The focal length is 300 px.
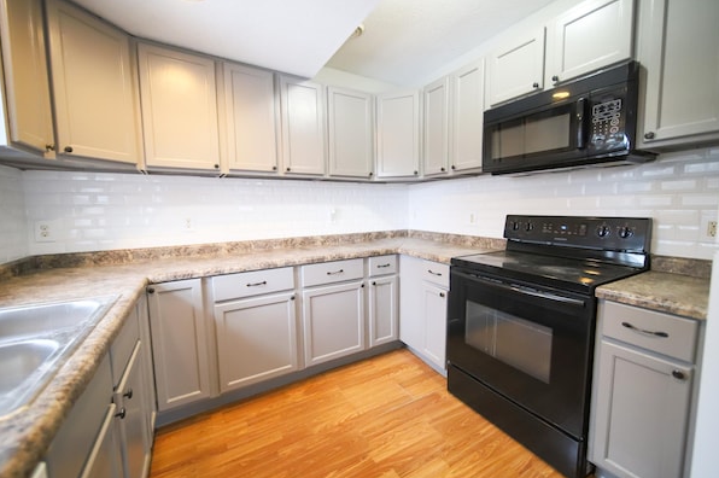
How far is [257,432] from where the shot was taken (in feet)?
5.83

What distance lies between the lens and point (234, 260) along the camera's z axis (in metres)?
2.06

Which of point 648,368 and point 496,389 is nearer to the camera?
point 648,368

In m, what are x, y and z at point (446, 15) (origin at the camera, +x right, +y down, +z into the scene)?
(0.59, -1.50, 1.99)

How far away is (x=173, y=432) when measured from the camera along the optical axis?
1797 mm

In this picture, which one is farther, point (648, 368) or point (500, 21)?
point (500, 21)

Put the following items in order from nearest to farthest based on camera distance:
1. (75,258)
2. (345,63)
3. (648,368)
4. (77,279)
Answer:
(648,368), (77,279), (75,258), (345,63)

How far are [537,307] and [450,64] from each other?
2250 mm

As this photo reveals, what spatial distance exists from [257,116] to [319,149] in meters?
0.51

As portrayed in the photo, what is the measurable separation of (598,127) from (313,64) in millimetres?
1769

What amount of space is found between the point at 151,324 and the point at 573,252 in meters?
2.48

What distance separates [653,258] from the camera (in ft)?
5.05

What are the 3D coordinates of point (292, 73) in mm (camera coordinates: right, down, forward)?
(-494, -1234, 2244)

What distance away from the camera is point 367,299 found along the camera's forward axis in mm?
2431

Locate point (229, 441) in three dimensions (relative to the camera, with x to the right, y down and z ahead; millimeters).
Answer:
(-722, 1128, 1720)

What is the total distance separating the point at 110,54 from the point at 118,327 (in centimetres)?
154

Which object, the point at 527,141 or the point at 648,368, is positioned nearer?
the point at 648,368

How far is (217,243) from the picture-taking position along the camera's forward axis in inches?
90.9

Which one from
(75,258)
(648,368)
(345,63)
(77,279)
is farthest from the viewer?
(345,63)

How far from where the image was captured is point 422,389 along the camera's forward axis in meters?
2.13

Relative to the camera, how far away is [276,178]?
237 cm

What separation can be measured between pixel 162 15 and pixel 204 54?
1.31 feet

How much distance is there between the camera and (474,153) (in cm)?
214
